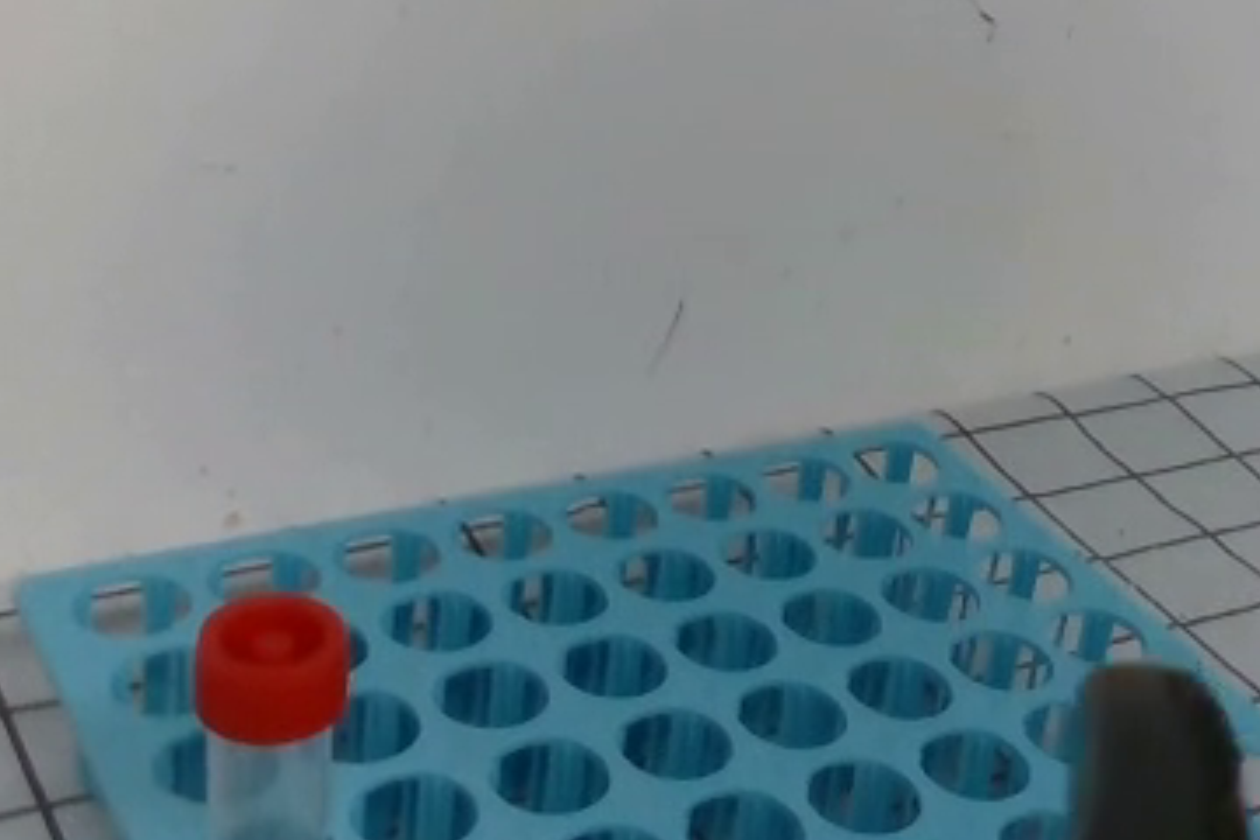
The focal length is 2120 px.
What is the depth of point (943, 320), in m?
0.758
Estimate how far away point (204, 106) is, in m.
0.572
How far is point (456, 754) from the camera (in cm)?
49.4
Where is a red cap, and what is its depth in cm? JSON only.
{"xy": [267, 649], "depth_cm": 44.6}
